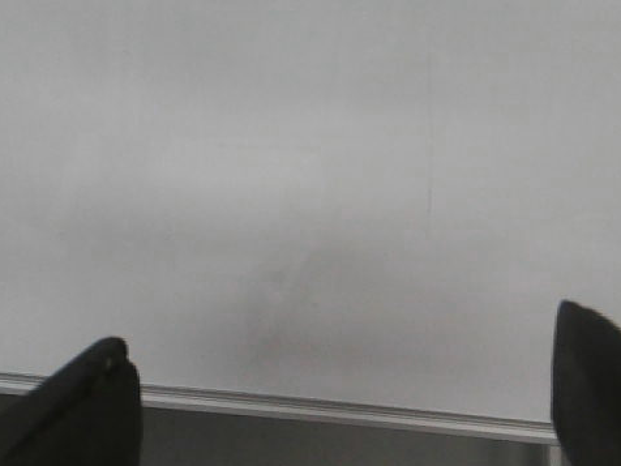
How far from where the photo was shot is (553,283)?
11.82 inches

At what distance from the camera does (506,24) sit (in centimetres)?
22.6

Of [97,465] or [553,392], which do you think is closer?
[97,465]

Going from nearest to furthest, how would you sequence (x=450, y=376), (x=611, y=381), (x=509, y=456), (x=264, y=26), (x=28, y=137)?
1. (x=611, y=381)
2. (x=264, y=26)
3. (x=28, y=137)
4. (x=450, y=376)
5. (x=509, y=456)

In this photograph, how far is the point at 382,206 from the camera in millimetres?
282

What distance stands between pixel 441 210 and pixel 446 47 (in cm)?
7.5

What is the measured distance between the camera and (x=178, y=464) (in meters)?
1.044

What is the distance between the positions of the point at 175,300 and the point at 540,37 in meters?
0.214

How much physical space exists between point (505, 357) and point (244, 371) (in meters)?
0.143

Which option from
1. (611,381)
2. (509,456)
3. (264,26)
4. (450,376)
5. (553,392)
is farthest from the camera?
(509,456)

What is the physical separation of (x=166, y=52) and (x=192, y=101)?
0.022 metres

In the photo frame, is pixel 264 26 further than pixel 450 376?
No

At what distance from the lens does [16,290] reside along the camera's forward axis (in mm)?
342

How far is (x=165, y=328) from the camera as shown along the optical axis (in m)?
0.349

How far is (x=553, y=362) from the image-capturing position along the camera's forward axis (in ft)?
0.407

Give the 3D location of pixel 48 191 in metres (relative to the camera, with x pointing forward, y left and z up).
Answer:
(0.297, 0.118, 0.019)

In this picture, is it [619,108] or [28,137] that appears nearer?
[619,108]

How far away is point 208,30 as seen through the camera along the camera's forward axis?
0.787ft

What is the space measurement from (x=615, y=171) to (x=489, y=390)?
151 mm

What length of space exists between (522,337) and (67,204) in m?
0.230

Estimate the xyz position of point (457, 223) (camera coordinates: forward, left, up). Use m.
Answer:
(0.284, -0.065, 0.004)

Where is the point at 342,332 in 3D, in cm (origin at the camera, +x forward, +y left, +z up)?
(33.7, -1.7, -5.2)

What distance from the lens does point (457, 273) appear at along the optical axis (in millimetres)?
303
